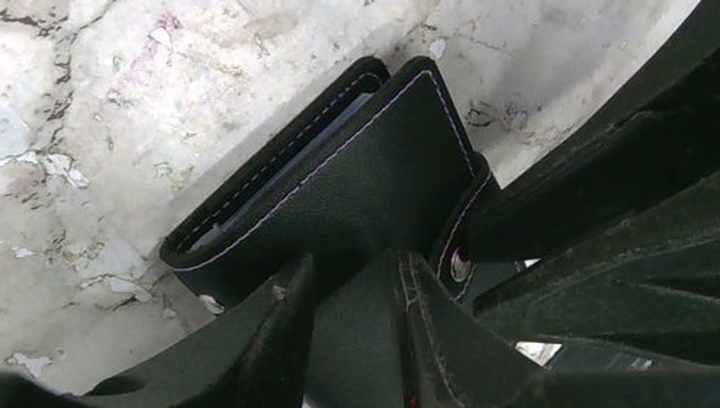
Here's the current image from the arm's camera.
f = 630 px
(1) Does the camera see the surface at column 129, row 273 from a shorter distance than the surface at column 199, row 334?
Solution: No.
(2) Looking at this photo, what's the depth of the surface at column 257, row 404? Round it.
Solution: Around 8 cm.
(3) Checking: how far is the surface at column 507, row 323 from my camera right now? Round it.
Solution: Around 15 cm.
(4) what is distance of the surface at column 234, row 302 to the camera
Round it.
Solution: Around 14 cm.
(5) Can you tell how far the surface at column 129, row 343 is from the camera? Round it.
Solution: Around 15 cm.
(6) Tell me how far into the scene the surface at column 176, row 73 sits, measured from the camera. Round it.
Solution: Around 13 cm.
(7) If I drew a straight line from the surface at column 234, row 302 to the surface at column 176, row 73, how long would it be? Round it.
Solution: Around 5 cm.
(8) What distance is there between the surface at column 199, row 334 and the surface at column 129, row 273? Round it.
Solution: Around 5 cm.
